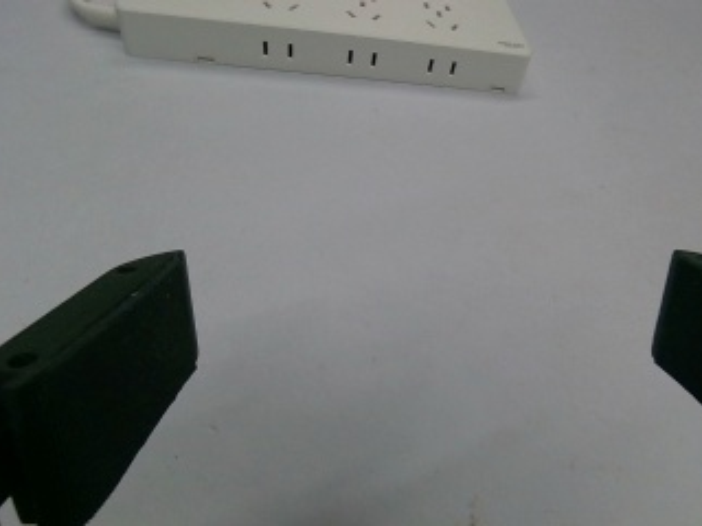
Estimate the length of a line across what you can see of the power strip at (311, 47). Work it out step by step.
True span ~ 20.8 cm
Endpoints: (126, 47), (527, 47)
Span in pixels = 527 - 126 = 401 px
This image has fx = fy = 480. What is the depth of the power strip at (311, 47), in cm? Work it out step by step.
Depth = focal length * true span / span in pixels = 480 * 20.8 / 401 = 24.9 cm
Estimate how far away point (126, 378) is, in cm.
7.1
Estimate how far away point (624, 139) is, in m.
0.257
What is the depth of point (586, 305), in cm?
18.4
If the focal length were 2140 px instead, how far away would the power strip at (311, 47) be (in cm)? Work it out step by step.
Depth = focal length * true span / span in pixels = 2140 * 20.8 / 401 = 111.0 cm
